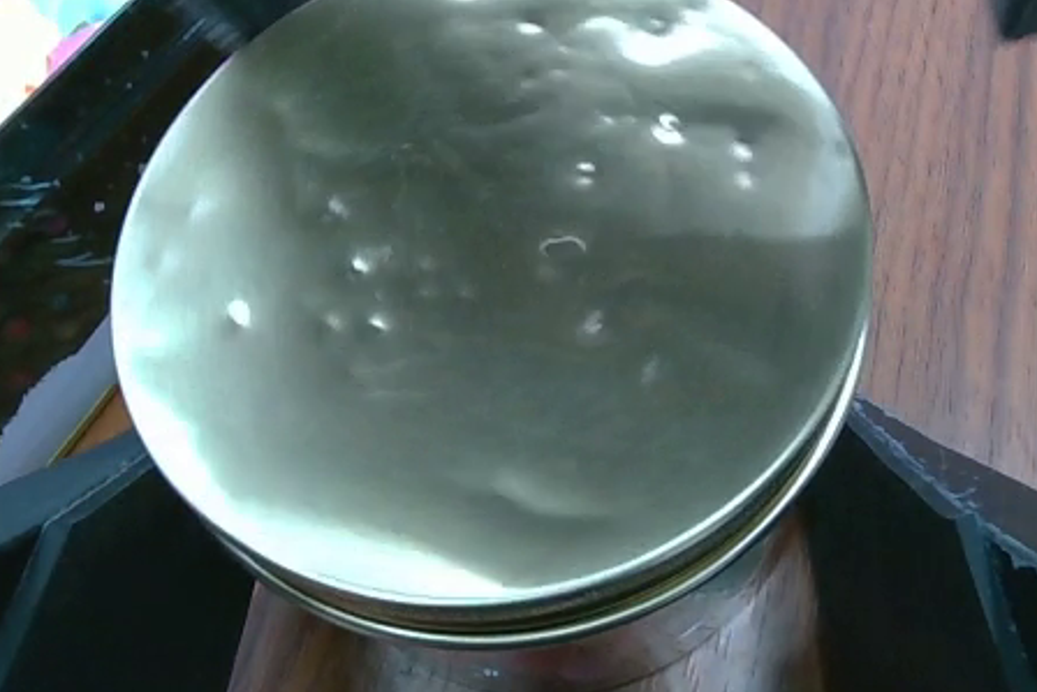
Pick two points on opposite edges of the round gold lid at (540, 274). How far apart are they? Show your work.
Actual size ≈ 7.9 cm
Edge pixels: (114, 307), (868, 249)
Apparent size = √((868 - 114)² + (307 - 249)²) = 756 px
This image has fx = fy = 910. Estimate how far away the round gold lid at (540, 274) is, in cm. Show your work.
Depth = focal length × actual size / apparent size = 910 × 7.9 / 756 = 9.5 cm
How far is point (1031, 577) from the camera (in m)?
0.07
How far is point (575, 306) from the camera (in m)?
0.09
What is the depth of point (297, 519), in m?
0.08
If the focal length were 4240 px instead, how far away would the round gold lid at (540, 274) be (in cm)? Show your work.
Depth = focal length × actual size / apparent size = 4240 × 7.9 / 756 = 44.3 cm
